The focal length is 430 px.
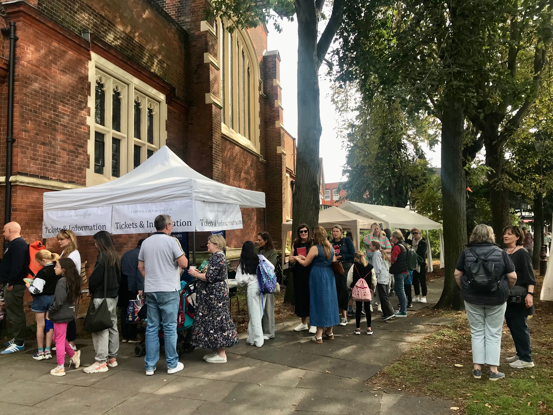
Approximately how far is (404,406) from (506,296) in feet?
5.39

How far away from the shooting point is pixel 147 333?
4.89m

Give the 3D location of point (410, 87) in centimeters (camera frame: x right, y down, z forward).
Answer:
(245, -220, 787)

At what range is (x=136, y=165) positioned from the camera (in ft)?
36.6

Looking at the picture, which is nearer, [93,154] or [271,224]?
[93,154]

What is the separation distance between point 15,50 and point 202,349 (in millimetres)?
5806

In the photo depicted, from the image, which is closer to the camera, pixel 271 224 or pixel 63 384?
pixel 63 384

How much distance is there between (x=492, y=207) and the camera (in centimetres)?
1340

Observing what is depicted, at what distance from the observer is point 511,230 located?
5125mm

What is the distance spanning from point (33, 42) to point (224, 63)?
29.2 feet

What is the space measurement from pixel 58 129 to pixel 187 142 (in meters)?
5.45

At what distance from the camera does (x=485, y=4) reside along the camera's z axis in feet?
25.4

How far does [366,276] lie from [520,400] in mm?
3181

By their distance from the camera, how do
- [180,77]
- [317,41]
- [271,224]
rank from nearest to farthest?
1. [317,41]
2. [180,77]
3. [271,224]

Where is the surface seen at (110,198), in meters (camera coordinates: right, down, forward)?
(-2.63, -0.14, 6.83)

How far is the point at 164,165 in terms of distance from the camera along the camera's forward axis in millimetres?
8070

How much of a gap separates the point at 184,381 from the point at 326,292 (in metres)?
2.44

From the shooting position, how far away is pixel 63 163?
26.4 feet

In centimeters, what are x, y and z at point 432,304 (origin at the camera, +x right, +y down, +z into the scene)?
(367, 228, 1012)

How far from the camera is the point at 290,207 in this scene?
937 inches

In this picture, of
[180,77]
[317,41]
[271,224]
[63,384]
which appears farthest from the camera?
[271,224]

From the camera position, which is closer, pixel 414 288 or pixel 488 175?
pixel 414 288

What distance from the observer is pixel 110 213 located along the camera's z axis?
22.5ft
